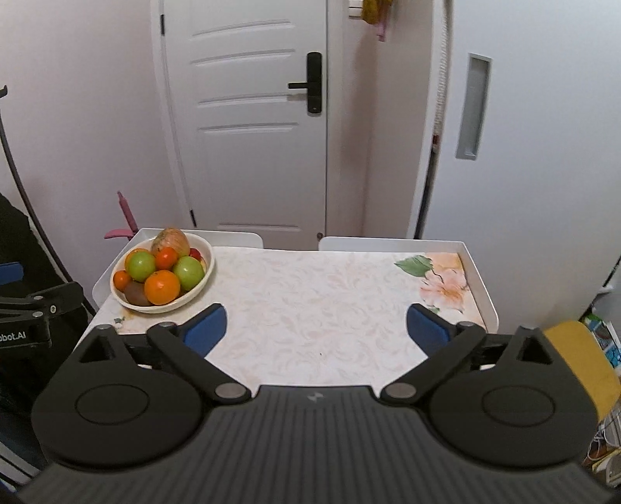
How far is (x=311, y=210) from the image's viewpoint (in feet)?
4.875

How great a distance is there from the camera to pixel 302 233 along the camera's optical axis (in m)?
1.580

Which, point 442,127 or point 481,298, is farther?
point 442,127

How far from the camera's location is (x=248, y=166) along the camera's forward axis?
136.1 cm

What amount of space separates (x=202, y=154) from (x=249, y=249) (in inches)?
39.94

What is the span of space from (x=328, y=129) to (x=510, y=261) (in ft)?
3.058

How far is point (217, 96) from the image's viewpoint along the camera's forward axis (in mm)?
1161

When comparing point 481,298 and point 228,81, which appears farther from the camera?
point 228,81

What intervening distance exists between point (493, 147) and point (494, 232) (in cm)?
20.3

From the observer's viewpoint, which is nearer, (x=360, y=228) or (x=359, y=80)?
(x=359, y=80)

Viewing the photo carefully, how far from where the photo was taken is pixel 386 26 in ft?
1.981

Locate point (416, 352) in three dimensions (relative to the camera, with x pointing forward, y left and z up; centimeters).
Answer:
(35.3, -13.8, -15.5)

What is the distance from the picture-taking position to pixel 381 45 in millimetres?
763

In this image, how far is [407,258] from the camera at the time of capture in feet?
1.668

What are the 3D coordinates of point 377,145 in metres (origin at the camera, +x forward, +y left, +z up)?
(1.010, -0.231, 0.339)

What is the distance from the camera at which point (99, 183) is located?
85.4 cm

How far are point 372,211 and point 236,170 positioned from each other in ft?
2.271
